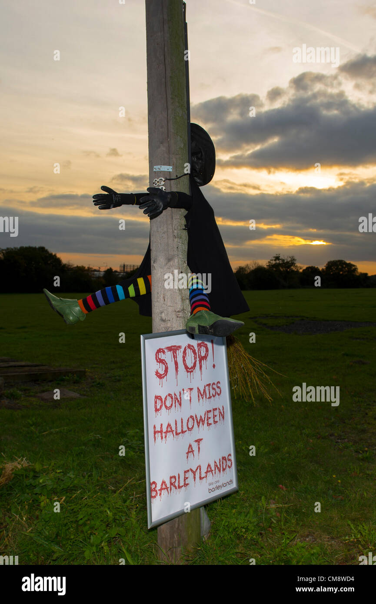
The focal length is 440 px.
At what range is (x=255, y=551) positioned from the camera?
12.9 feet

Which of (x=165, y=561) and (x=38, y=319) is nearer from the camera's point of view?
(x=165, y=561)

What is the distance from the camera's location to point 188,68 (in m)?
3.78

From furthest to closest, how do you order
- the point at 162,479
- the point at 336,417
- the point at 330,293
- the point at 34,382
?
the point at 330,293 → the point at 34,382 → the point at 336,417 → the point at 162,479

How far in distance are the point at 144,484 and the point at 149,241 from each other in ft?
9.28

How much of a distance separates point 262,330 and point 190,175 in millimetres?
16177

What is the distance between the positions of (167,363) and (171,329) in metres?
0.35

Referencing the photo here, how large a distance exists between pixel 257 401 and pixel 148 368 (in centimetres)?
550

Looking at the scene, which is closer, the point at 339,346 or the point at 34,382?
the point at 34,382

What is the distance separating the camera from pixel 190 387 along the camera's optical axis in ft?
11.9

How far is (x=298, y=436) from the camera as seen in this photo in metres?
6.66

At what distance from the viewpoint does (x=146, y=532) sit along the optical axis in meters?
4.10

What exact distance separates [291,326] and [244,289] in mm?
31637

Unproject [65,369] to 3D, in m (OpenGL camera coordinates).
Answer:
(-3.03, -1.67, -10.79)

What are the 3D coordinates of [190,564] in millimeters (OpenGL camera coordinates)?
(18, -2205, -3670)

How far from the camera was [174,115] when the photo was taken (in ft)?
11.9

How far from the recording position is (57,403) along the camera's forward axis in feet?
27.4

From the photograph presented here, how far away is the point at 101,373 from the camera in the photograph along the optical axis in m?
11.1

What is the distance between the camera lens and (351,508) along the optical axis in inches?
183

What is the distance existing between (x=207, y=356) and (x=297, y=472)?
2.65m

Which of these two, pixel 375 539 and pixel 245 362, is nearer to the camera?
pixel 375 539

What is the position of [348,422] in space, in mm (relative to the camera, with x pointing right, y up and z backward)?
(2823, -2109, -7664)

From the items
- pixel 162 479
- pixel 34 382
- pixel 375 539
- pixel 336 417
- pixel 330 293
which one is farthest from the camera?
pixel 330 293
